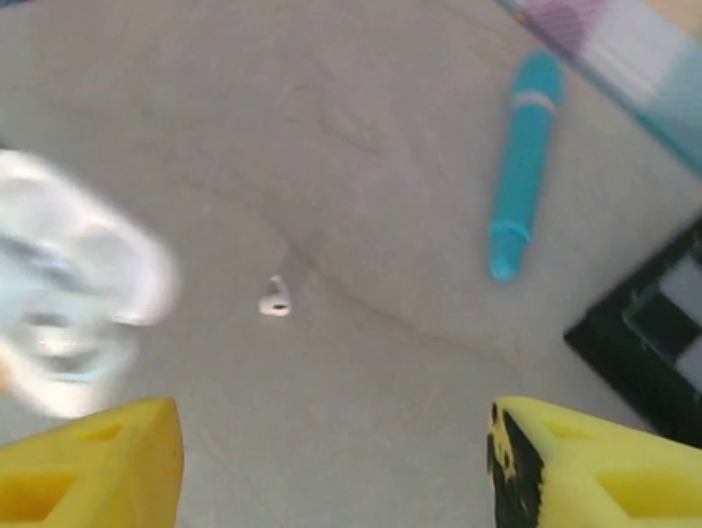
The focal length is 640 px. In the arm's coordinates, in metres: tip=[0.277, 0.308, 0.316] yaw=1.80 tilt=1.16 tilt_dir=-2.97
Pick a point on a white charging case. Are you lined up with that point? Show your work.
White charging case: at (34, 277)
Where the gripper would land if lowered vertically: below the picture
Gap right in the picture ≈ -0.067 m
Gap up in the picture ≈ 0.052 m
Picture right, in the arm's axes = (cos(yaw), sin(yaw)) = (cos(1.80), sin(1.80)) = (-0.227, 0.974)
Picture up, in the arm's axes = (-sin(yaw), cos(yaw)) = (-0.974, -0.227)
Move = gap right × picture right + gap up × picture up = -0.067 × (-0.227, 0.974) + 0.052 × (-0.974, -0.227) = (-0.035, -0.077) m
New position = tip + move = (0.277, 0.308) + (-0.035, -0.077) = (0.242, 0.231) m
Length of the move = √((-0.035)² + (-0.077)²) = 0.085 m
Lined up (within 0.02 m)? 0.085 ≥ 0.02, so no
